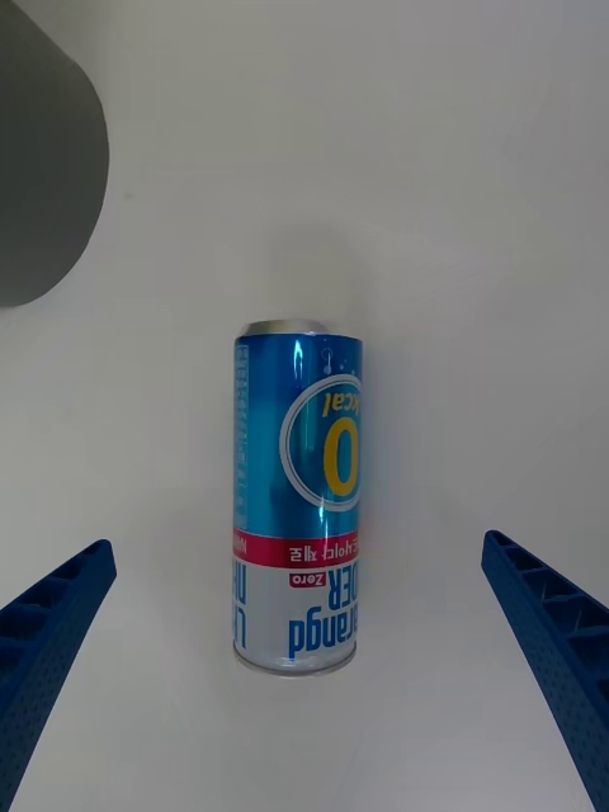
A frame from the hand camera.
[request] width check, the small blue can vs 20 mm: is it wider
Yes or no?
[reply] yes
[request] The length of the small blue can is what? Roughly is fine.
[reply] 129 mm
